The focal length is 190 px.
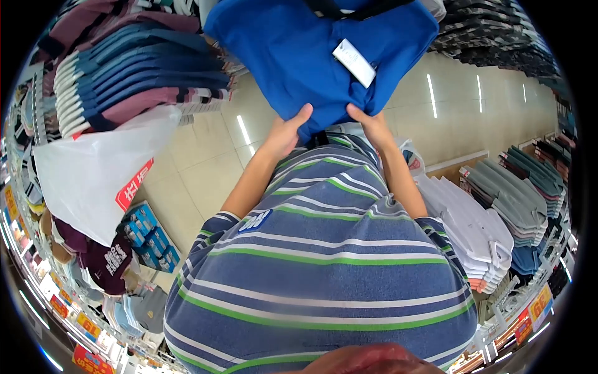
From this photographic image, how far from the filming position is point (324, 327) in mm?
138

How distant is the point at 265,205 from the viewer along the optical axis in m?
0.312

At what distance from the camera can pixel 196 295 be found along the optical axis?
17.6cm

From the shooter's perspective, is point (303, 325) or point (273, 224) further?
point (273, 224)

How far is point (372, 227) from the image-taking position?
21.7 centimetres

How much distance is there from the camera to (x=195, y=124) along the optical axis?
131.8cm

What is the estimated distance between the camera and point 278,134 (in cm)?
35.0

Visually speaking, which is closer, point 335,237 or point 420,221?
point 335,237

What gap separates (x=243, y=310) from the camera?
0.511 ft

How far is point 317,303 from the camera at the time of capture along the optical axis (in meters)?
0.156

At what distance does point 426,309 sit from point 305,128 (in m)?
0.370

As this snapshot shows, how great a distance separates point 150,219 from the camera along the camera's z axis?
64.80 inches

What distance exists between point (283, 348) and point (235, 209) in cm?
30.2

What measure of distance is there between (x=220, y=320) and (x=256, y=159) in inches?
11.63

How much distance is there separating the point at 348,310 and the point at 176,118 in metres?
0.535

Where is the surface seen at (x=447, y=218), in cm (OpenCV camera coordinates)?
(66.9, 11.6, 61.0)

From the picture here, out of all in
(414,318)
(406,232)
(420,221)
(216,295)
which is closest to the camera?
(414,318)

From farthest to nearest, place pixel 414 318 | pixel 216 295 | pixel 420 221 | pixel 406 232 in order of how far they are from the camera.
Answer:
pixel 420 221 → pixel 406 232 → pixel 216 295 → pixel 414 318

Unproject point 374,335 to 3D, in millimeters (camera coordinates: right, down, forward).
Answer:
(75, 129, 124)

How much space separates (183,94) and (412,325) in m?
0.529

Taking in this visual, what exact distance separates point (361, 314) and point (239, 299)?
119 millimetres

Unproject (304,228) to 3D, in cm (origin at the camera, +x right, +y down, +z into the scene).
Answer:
(1.6, 4.5, 22.9)
